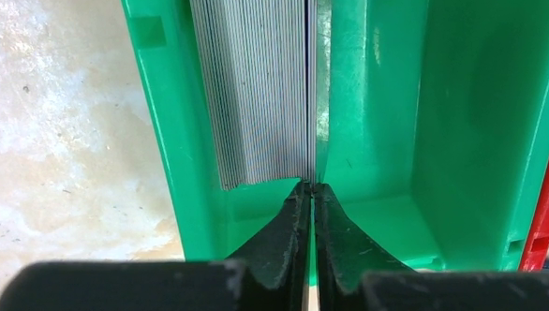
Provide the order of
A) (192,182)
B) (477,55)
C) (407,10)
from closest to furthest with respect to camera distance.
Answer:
1. (192,182)
2. (477,55)
3. (407,10)

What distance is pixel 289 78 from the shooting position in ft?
0.415

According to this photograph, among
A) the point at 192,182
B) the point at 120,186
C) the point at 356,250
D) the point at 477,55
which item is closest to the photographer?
the point at 356,250

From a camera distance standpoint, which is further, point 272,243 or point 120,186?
point 120,186

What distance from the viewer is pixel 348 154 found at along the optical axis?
0.206 metres

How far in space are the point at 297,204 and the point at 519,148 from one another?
0.245 feet

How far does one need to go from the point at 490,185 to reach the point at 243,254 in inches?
4.09

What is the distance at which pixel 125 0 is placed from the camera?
89 mm

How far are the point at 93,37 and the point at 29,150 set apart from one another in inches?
2.37

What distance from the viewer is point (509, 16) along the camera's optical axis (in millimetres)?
119

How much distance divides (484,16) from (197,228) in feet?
0.389

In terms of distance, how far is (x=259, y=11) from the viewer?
115 millimetres

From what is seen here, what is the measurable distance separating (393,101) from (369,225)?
0.064m

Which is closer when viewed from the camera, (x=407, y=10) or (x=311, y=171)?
(x=311, y=171)

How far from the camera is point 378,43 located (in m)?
0.177

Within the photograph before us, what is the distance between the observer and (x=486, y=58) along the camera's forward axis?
0.135m

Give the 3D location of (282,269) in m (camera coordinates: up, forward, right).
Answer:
(-0.021, 0.076, 0.002)

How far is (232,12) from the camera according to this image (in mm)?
113

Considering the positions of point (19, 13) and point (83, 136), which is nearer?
point (19, 13)

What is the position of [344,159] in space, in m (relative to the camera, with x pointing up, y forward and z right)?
(-0.002, 0.207, 0.036)

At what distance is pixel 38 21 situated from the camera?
0.524ft

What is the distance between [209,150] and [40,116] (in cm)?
9.6

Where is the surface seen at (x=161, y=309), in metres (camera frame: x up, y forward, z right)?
(-0.012, 0.033, -0.009)
